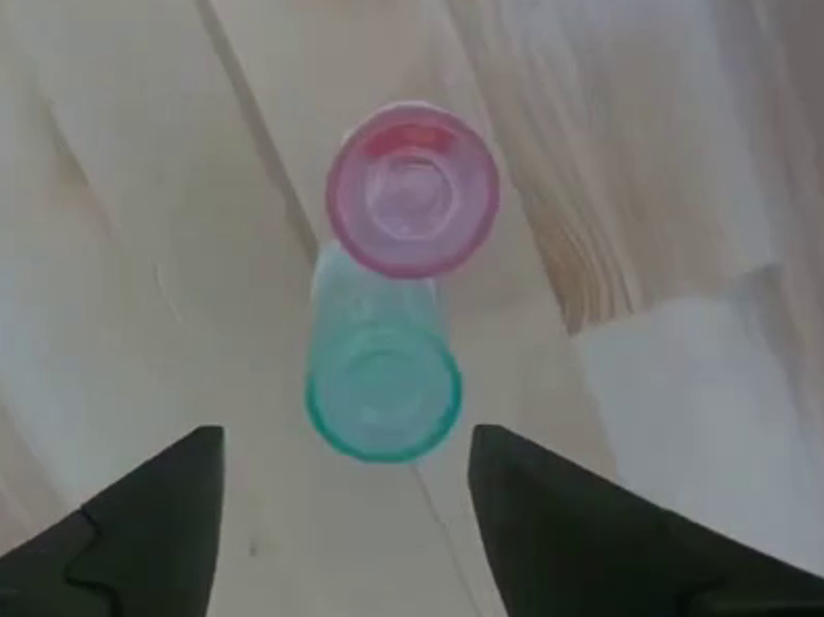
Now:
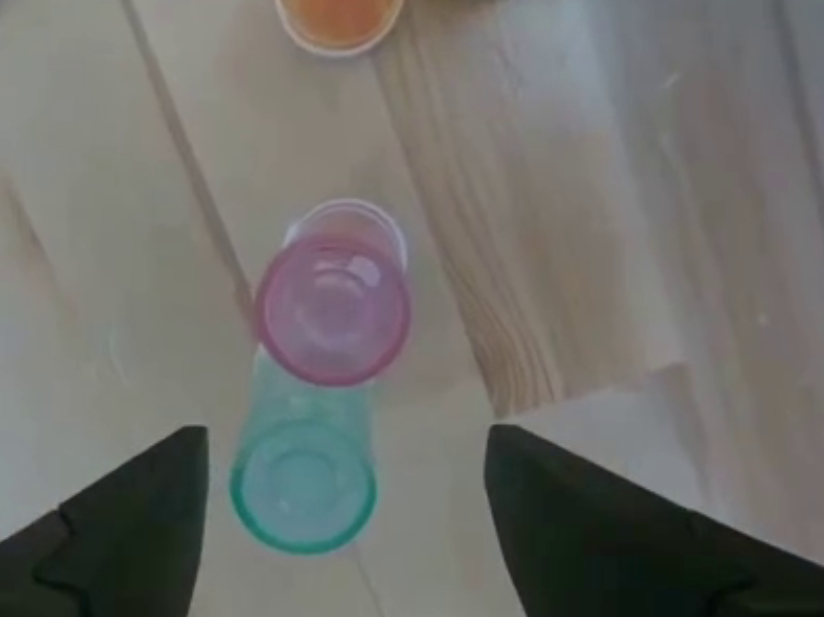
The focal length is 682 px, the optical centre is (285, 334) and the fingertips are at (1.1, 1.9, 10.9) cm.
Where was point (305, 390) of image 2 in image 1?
[380, 289]
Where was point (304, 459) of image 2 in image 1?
[383, 359]
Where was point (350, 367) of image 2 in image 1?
[433, 254]
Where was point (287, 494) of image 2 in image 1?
[368, 398]
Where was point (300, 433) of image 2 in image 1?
[377, 335]
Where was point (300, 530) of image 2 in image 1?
[381, 436]
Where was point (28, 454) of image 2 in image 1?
[84, 398]
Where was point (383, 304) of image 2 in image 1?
[465, 185]
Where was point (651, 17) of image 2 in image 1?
out of view
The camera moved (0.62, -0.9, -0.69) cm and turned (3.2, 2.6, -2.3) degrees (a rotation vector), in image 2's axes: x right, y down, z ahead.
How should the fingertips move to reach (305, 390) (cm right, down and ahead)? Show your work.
Match in image 1: (380, 289)
Lens distortion: small
Without the rotation = (380, 289) rotated by (-3.2, -2.6, 2.3) degrees = (349, 330)
Parallax in y = 330 − 390 = -60 px
Pixels from centre = 330 − 334 = -4 px
Depth = (focal length × move down − pixels from centre × move ahead) ÷ parallax = (682 × (-0.9) − (-4) × (-0.69)) ÷ (-60) = (-613.8 − 2.76) ÷ (-60) = -616.56 ÷ (-60) = 10.3 cm
Right of the camera = (x − centre x) × depth ÷ focal length = (305 − 285) × 10.3 ÷ 682 = 0.3 cm
Down from the camera = (y − centre y) × depth ÷ focal length = (390 − 334) × 10.3 ÷ 682 = 0.8 cm
From the fingertips = (right, down, depth) − fingertips = (0.3, 0.8, 10.3) − (1.1, 1.9, 10.9) = (-0.8, -1.1, -0.6) cm
Between the fingers? maybe
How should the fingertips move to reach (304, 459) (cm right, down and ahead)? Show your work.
Match in image 1: (383, 359)
Lens distortion: small
Without the rotation = (383, 359) rotated by (-3.2, -2.6, 2.3) degrees = (350, 400)
Parallax in y = 400 − 459 = -59 px
Pixels from centre = 400 − 334 = 66 px
Depth = (focal length × move down − pixels from centre × move ahead) ÷ parallax = (682 × (-0.9) − 66 × (-0.69)) ÷ (-59) = (-613.8 − (-45.54)) ÷ (-59) = -568.26 ÷ (-59) = 9.6 cm
Right of the camera = (x − centre x) × depth ÷ focal length = (304 − 285) × 9.6 ÷ 682 = 0.3 cm
Down from the camera = (y − centre y) × depth ÷ focal length = (459 − 334) × 9.6 ÷ 682 = 1.8 cm
From the fingertips = (right, down, depth) − fingertips = (0.3, 1.8, 9.6) − (1.1, 1.9, 10.9) = (-0.8, -0.1, -1.3) cm
Between the fingers? yes
